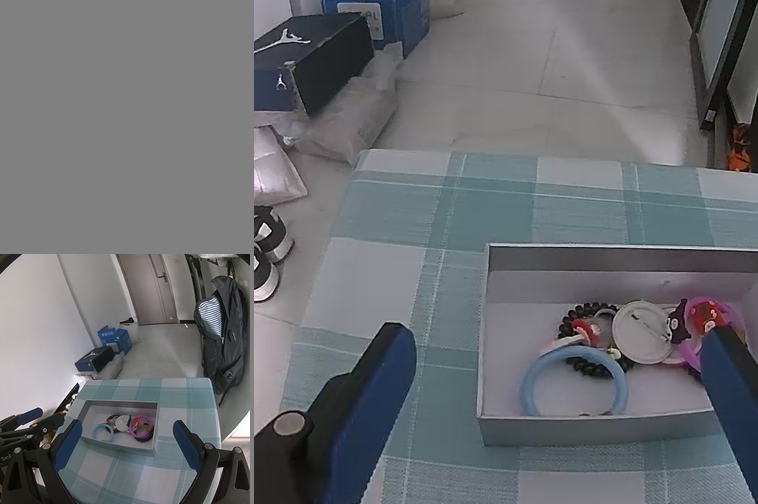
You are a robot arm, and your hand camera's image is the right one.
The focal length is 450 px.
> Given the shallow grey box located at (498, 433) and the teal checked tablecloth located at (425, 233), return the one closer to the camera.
the shallow grey box
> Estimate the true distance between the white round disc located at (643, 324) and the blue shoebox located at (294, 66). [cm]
84.2 centimeters
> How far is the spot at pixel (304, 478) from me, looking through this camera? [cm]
6.8 centimeters
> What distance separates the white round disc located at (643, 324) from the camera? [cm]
27.0 centimeters
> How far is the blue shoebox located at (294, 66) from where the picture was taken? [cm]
78.3 centimeters
